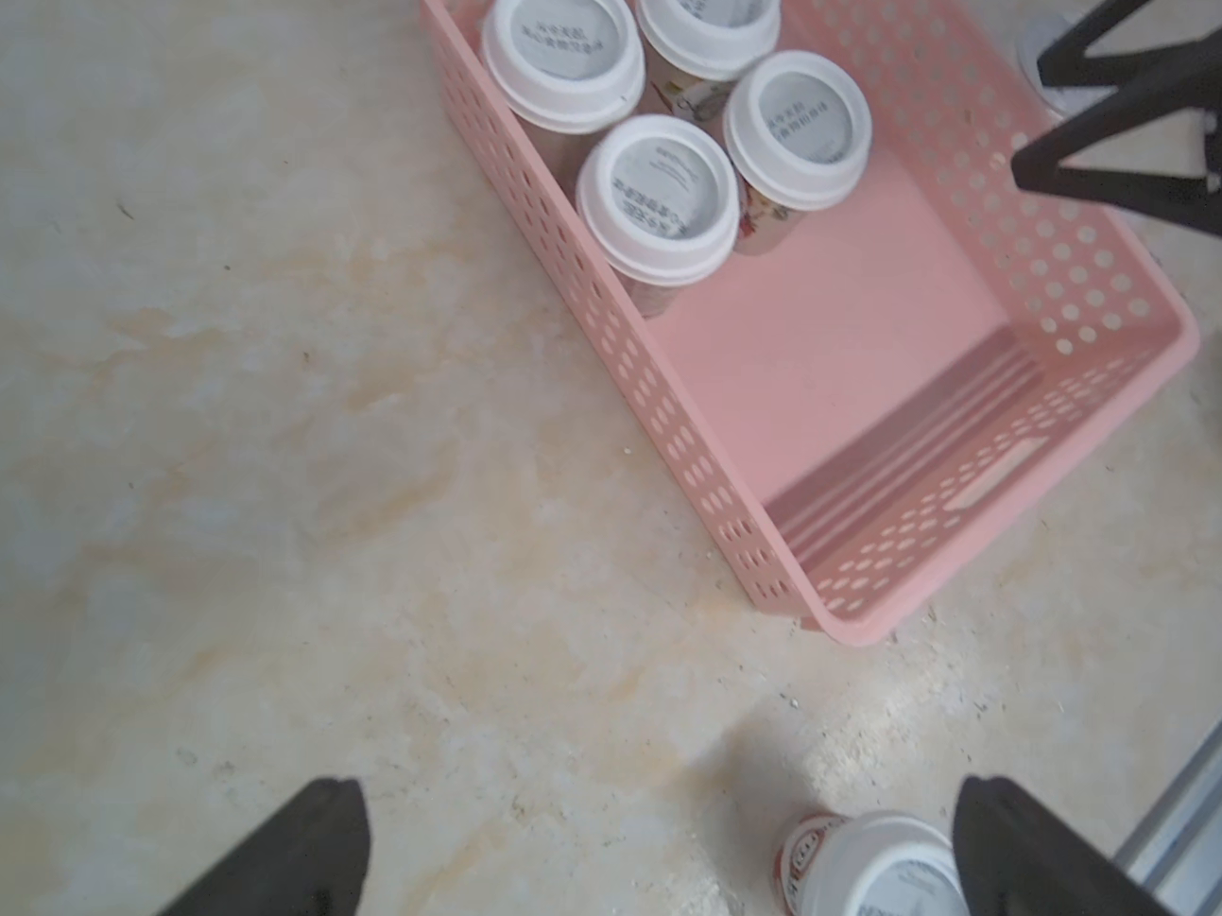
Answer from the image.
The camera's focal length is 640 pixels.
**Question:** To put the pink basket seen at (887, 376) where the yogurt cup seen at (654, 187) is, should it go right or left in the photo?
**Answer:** left

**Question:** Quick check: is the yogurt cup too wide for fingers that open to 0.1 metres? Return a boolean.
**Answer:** false

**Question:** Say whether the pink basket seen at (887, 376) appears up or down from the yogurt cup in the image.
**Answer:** down

